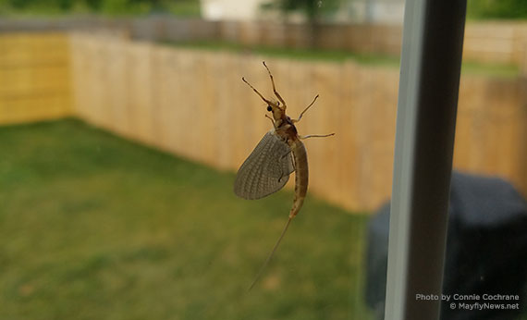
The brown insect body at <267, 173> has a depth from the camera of 18 centimeters.
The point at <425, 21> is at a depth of 17 centimeters.
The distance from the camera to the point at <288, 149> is 18 centimeters.
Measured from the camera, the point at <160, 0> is 24 centimeters away.
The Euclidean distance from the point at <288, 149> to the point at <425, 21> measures 4 centimeters.
